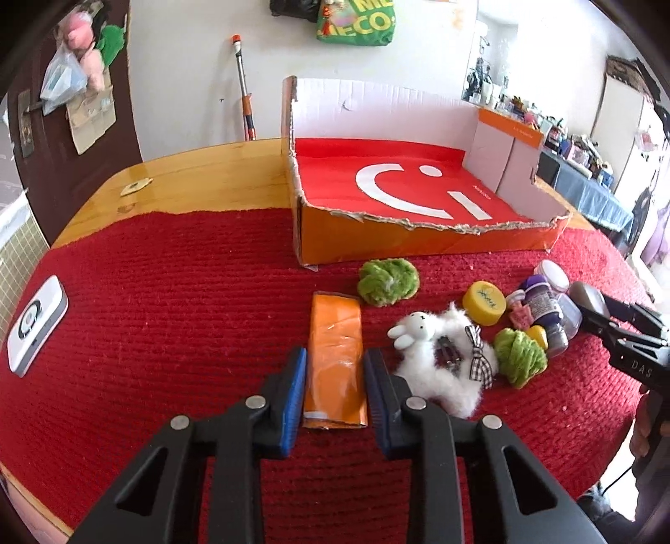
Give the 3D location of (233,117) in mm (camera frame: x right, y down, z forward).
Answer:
(-497, -836, 965)

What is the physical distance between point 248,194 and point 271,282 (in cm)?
13.1

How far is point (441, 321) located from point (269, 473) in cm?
11.3

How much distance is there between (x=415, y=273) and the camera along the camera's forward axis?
14.1 centimetres

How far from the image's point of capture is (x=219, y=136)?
3.363 ft

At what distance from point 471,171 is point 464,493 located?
38.7cm

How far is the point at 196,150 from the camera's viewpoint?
1.144 feet

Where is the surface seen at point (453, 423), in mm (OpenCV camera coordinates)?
(38, 43, 69)

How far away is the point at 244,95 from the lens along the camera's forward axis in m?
0.826

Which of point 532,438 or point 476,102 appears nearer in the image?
point 532,438

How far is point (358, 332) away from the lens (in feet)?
0.415

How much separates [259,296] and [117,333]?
10.3 centimetres

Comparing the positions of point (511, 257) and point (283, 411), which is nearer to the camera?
point (283, 411)

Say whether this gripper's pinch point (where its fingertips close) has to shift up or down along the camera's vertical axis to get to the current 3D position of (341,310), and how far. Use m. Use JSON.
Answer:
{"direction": "up", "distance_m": 0.024}

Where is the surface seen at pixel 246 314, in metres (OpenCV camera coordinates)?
(-0.050, 0.014, 0.139)

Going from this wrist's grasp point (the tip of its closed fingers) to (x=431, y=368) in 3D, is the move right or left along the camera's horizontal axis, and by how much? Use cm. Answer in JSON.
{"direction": "right", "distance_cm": 4.6}

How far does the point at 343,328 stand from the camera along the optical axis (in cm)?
12.7

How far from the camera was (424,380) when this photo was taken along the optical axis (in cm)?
10.9

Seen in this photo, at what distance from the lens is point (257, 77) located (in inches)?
32.53

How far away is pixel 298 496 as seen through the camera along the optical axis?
3.19 inches

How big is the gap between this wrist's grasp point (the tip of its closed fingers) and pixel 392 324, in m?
0.037

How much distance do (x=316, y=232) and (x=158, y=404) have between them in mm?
128

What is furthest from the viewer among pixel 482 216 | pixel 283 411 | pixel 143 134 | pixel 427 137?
pixel 143 134

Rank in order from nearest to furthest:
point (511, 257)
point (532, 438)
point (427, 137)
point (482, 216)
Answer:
point (532, 438), point (511, 257), point (482, 216), point (427, 137)

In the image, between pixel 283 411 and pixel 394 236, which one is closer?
pixel 283 411

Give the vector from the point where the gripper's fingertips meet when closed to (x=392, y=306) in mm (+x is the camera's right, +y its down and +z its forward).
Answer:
(34, -26, 18)

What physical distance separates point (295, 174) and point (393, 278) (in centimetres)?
8.9
